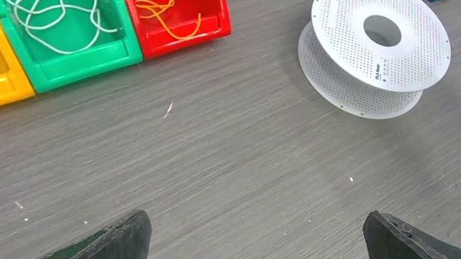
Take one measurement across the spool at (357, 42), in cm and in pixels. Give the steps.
True size ~ 18.8 cm
Edges: (308, 24), (443, 75)
Size in the image = sqrt((443 - 308)**2 + (75 - 24)**2) = 144 px
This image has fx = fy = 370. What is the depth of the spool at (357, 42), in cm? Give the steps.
Distance = focal length * true size / size in the image = 370 * 18.8 / 144 = 48.3 cm
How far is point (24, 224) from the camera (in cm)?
36.3
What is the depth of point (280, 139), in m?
0.464
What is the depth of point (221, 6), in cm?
45.9
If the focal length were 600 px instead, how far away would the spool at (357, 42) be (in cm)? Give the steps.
Distance = focal length * true size / size in the image = 600 * 18.8 / 144 = 78.3 cm
